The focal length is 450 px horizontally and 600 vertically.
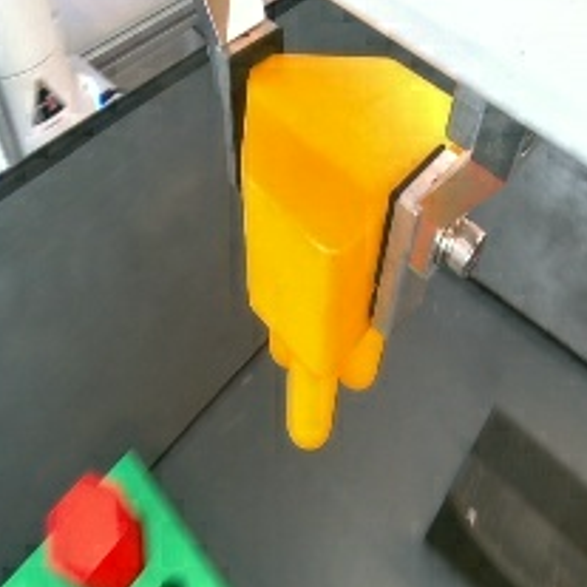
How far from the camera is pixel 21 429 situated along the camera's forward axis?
342 millimetres

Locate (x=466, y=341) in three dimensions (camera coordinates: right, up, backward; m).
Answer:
(0.185, -0.039, -0.475)

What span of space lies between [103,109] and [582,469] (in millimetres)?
511

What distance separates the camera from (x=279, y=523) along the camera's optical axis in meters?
0.38

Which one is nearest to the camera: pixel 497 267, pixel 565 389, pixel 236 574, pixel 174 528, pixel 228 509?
pixel 174 528

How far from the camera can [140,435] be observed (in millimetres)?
393

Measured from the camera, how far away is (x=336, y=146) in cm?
12.6

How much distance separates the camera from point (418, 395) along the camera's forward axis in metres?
0.44

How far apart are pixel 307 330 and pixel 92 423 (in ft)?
1.02

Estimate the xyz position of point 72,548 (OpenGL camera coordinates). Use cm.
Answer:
(-14.0, -12.1, -27.2)

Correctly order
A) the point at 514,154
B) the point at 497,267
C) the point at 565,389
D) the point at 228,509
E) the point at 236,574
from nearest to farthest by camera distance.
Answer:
the point at 514,154 → the point at 236,574 → the point at 228,509 → the point at 565,389 → the point at 497,267

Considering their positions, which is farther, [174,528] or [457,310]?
[457,310]

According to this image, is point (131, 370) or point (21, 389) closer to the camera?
point (21, 389)

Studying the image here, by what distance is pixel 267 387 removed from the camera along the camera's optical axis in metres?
0.45

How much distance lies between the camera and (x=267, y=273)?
0.436ft

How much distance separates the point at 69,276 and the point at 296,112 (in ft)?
0.98

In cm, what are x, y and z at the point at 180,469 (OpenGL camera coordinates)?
(-10.5, -12.2, -40.3)

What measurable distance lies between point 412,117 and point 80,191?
323 millimetres

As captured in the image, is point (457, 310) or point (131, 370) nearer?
point (131, 370)

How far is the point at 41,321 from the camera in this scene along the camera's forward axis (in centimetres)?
35.3

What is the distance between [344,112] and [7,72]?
45.9 centimetres

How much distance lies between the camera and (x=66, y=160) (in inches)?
14.51

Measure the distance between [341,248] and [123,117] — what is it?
0.35 meters
